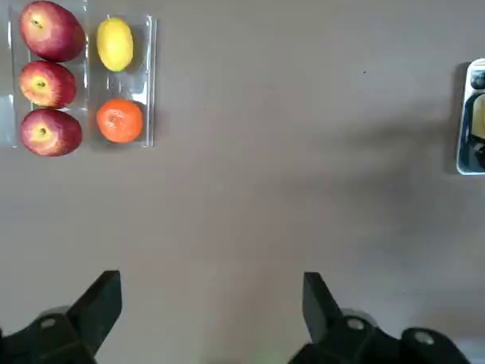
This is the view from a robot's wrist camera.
jaw tips to the orange fruit forward along the approach axis: 36.4 cm
the orange fruit vertical alignment error from the tool axis, hand camera: 9.6 cm up
required lateral move for the orange fruit: Left
